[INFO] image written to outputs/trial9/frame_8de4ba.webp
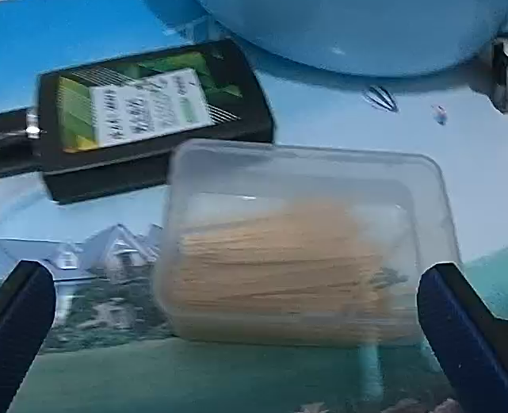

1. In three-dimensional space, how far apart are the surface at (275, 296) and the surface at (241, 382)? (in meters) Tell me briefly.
Somewhere around 0.03 metres.
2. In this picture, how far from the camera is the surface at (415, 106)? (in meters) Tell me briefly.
Close to 0.22 metres.
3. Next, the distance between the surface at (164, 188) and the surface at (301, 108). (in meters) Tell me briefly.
They're about 0.07 metres apart.
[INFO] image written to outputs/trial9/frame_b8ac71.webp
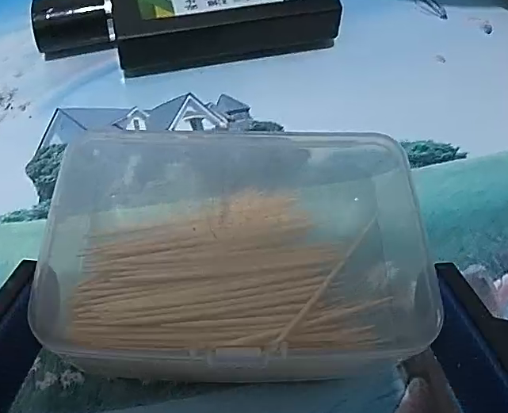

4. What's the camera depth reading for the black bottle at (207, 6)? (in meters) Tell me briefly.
Close to 0.17 metres.
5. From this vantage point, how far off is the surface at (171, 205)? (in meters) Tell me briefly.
I'd estimate 0.11 metres.
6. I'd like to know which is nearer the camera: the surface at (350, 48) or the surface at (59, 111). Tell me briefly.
the surface at (59, 111)
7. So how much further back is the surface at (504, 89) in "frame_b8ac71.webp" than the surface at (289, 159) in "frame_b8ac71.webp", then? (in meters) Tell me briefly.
The surface at (504, 89) in "frame_b8ac71.webp" is 0.07 metres farther back.
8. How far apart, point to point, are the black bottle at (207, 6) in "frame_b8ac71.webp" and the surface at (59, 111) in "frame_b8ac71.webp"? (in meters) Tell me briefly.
About 0.07 metres apart.
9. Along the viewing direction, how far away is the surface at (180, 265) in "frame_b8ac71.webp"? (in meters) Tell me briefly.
Close to 0.10 metres.
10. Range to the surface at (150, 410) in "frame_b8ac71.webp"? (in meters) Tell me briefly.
That's 0.12 metres.
